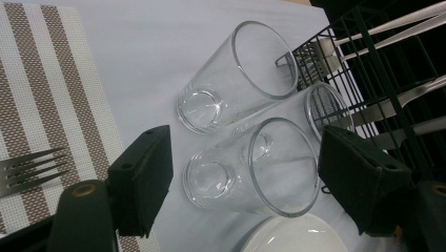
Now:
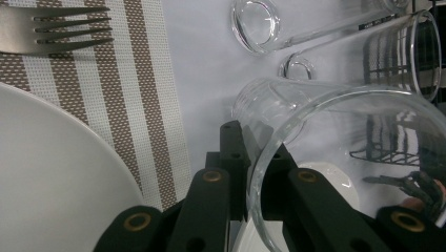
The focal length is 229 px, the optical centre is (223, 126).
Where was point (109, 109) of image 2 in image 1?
hidden
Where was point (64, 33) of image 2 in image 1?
[33, 172]
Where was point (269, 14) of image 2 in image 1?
[213, 99]
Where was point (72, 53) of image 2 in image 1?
[40, 184]
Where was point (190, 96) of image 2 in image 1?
hidden
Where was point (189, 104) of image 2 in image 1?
hidden
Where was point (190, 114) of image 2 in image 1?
hidden
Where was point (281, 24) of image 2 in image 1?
[223, 103]
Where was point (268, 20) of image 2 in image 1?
[210, 103]
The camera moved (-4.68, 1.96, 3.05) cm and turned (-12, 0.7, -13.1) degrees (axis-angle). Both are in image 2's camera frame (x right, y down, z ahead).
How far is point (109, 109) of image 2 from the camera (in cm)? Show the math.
In image 1: hidden, so can't triangulate
Depth by eye: about 14.4 cm
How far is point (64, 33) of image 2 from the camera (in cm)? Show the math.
In image 1: (33, 172)
Lens distortion: small
With the camera's turn undone = (33, 172) rotated by (12, -0.7, 13.1) degrees = (28, 79)
Parallax in y = 79 - 33 = 46 px
Pixels from centre = 79 - 126 = -47 px
Depth = (focal length * move down - pixels from centre * move ahead) / parallax = (229 * 1.96 - (-47) * 3.05) / 46 = (448.84 - (-143.35)) / 46 = 592.19 / 46 = 12.9 cm
